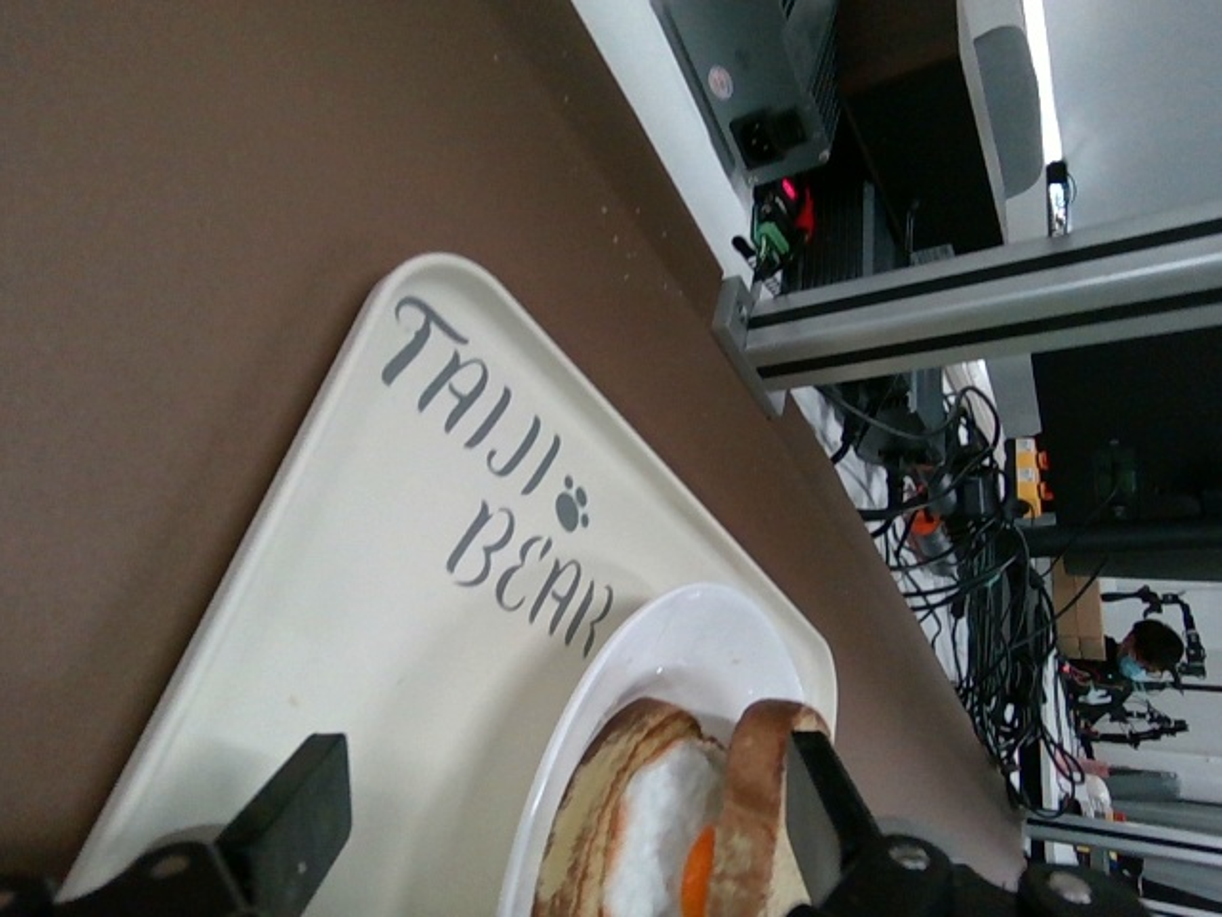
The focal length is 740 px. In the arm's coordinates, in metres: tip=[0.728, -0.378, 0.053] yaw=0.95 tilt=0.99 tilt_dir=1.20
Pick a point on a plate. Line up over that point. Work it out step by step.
Plate: at (701, 650)
Going straight down, the gripper lands at: (398, 718)
Gap right in the picture ≈ 0.130 m
Gap up in the picture ≈ 0.004 m
Picture right, in the arm's axes = (cos(yaw), sin(yaw)) = (cos(0.95), sin(0.95)) = (0.582, 0.813)
Picture up, in the arm's axes = (-sin(yaw), cos(yaw)) = (-0.813, 0.582)
Move = gap right * picture right + gap up * picture up = 0.130 * (0.582, 0.813) + 0.004 * (-0.813, 0.582) = (0.072, 0.108) m
Target = tip + move = (0.728, -0.378) + (0.072, 0.108) = (0.800, -0.270) m
Distance to move = sqrt(0.072^2 + 0.108^2) = 0.130 m
Lined up before the move (within 0.02 m)? 0.130 >= 0.02, so no
